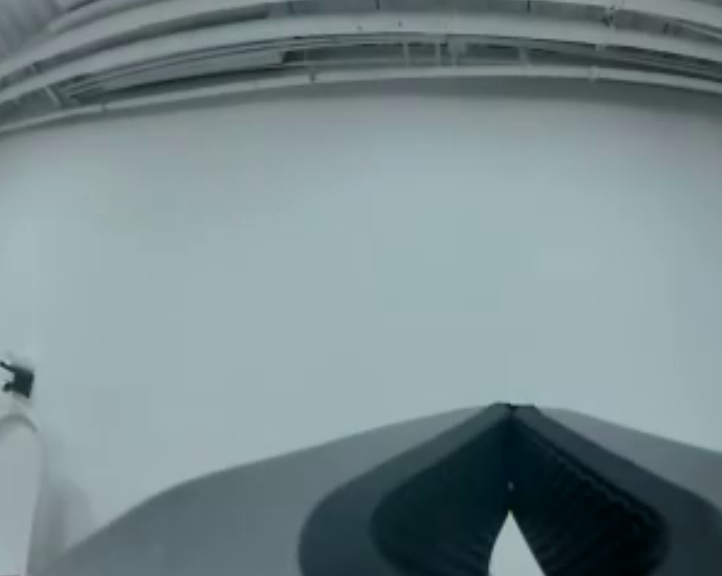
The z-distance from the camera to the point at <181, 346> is 50.4 in.
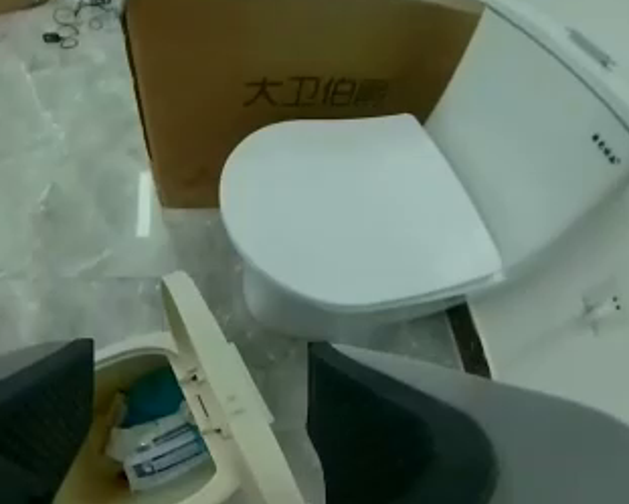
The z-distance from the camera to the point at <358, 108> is 27.3 in.
